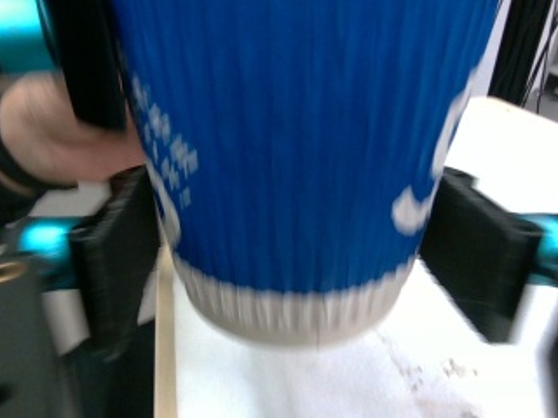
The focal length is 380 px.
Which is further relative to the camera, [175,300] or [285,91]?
[175,300]

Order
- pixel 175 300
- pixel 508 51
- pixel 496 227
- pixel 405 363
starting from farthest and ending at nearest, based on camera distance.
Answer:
pixel 508 51, pixel 175 300, pixel 405 363, pixel 496 227

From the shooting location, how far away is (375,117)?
6.4 cm

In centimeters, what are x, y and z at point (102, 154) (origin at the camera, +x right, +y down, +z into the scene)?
(-9.3, -2.9, 19.4)

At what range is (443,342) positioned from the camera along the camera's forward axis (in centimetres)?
26.1

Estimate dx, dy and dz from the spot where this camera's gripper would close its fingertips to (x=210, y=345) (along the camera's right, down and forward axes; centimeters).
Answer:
(-5.1, 9.1, 15.3)

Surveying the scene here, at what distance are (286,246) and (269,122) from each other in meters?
0.03

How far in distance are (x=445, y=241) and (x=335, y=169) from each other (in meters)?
0.04

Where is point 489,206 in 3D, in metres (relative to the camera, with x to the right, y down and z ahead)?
(0.048, -0.001, 0.090)

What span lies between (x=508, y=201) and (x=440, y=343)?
0.21 metres

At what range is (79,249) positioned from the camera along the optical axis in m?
0.07

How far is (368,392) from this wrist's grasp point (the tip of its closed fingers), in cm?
16.9

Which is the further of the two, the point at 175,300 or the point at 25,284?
the point at 175,300

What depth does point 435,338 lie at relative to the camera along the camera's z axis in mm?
263

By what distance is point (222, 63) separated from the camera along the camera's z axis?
0.221 ft

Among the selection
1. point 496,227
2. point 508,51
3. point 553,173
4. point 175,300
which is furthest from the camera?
point 508,51

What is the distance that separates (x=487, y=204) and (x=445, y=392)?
18.6cm

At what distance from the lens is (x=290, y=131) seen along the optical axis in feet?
0.23

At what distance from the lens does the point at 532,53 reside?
125.7 cm

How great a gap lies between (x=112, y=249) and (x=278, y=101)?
0.147 ft

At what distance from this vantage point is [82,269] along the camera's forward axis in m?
0.07

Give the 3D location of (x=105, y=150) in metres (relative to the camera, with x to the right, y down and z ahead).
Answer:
(-0.091, -0.030, 0.192)

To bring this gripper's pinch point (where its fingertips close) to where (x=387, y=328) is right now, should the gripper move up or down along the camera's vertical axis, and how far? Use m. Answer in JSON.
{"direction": "down", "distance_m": 0.078}

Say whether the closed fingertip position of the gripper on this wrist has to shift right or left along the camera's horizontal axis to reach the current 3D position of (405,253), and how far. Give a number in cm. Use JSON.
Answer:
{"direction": "right", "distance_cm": 2.7}

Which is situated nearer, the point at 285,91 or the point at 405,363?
the point at 285,91

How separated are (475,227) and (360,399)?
0.581 ft

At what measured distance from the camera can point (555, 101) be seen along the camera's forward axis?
2361 mm
